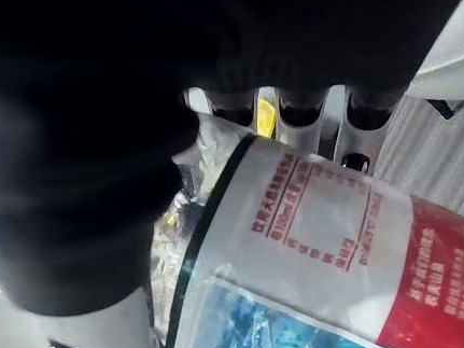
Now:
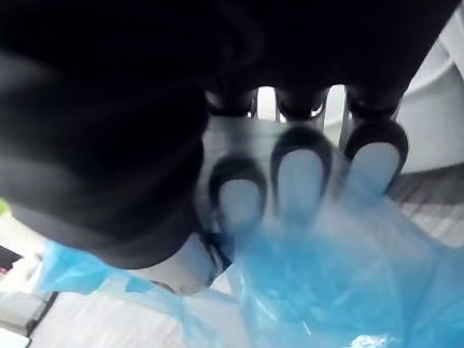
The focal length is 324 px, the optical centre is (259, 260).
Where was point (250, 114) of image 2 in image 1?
on the gripper
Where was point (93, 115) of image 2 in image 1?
on the gripper
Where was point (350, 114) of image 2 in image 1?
on the gripper
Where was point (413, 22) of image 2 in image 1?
on the gripper
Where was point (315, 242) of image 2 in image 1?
out of view
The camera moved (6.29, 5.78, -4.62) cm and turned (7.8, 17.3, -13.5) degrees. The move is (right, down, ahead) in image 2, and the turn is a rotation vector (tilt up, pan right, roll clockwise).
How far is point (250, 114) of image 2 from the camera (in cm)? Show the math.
Match in image 1: it moves with the camera, so can't triangulate
Depth by eye ≈ 8.8 cm
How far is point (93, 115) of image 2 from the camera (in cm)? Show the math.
Match in image 1: it moves with the camera, so can't triangulate
Depth by eye ≈ 4.1 cm
